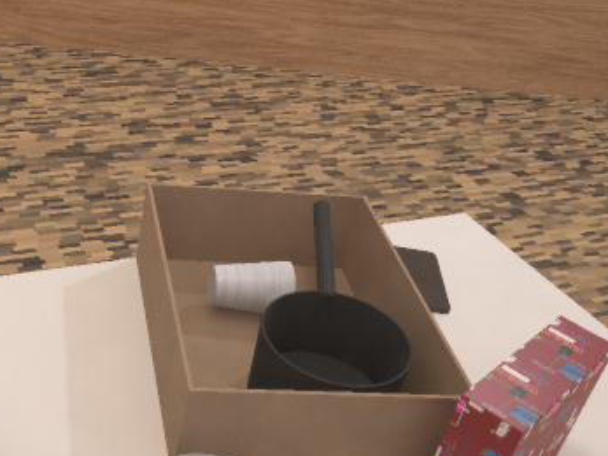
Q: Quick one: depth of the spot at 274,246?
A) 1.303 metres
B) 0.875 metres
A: A
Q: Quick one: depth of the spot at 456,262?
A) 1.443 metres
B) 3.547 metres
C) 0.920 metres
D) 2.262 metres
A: A
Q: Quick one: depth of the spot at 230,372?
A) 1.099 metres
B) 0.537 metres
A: A
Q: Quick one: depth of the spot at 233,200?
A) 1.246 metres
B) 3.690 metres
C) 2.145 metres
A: A
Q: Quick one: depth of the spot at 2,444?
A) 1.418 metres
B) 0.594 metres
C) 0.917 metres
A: C
